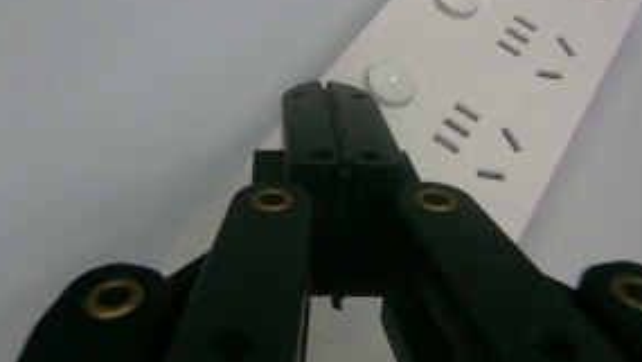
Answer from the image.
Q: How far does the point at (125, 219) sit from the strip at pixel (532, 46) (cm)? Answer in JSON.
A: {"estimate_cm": 13.9}
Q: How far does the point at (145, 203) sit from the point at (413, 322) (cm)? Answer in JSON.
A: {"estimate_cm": 10.0}
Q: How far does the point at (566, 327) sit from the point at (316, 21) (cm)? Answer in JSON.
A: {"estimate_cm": 15.3}
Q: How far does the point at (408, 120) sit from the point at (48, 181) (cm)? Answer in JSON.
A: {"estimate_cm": 11.1}
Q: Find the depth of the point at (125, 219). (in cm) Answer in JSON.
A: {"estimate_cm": 14.6}
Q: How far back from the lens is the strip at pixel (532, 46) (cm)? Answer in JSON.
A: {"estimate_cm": 15.7}
